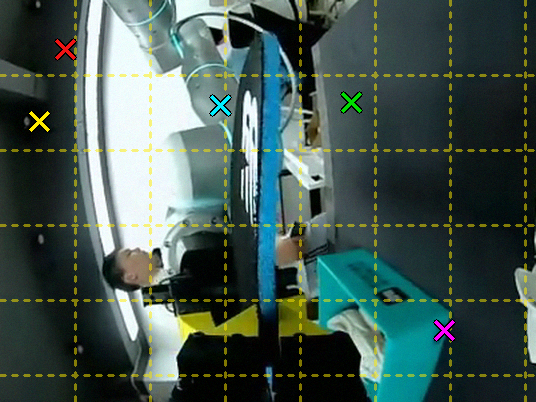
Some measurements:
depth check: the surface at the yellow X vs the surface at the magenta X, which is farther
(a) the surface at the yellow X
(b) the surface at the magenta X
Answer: (a)
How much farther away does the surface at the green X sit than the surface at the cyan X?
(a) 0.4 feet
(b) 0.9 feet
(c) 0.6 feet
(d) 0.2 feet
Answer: (b)
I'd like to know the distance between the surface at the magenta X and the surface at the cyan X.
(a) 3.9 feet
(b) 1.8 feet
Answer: (b)
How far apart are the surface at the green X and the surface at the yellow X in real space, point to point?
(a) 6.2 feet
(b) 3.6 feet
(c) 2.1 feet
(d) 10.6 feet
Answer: (d)
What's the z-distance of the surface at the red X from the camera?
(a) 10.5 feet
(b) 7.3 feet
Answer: (b)
